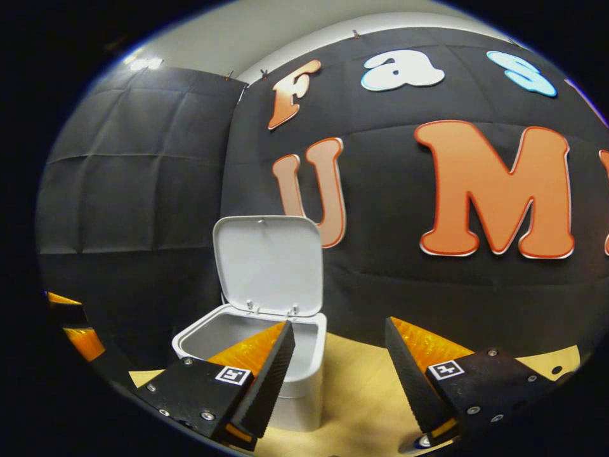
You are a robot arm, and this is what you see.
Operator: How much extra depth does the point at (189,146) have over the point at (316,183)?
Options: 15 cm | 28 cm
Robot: 28 cm
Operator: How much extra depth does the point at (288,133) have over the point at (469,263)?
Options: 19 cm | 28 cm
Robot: 28 cm
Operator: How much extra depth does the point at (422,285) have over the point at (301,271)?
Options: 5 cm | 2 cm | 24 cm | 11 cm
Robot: 5 cm
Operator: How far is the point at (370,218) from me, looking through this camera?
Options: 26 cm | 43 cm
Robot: 43 cm
